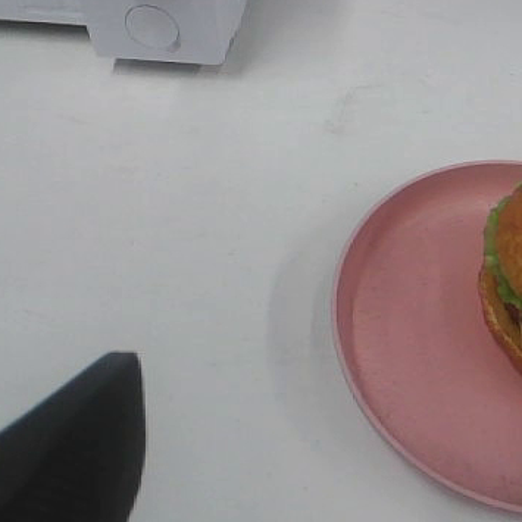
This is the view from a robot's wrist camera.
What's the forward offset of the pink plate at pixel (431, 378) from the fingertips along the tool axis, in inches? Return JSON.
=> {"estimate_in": 8.9}
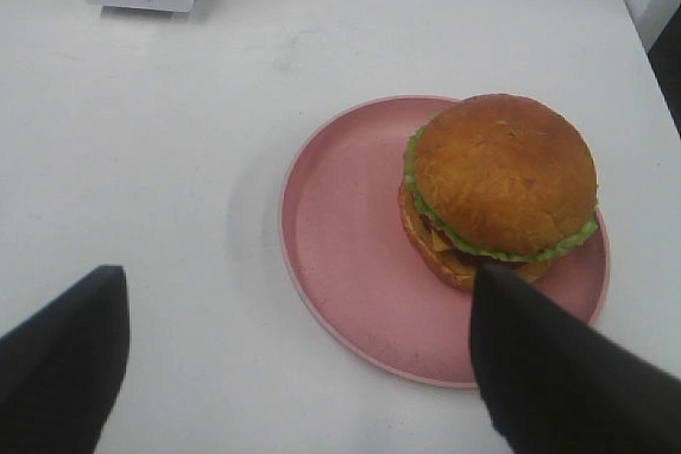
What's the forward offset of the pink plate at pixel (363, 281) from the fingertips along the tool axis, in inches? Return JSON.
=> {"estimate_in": 8.8}
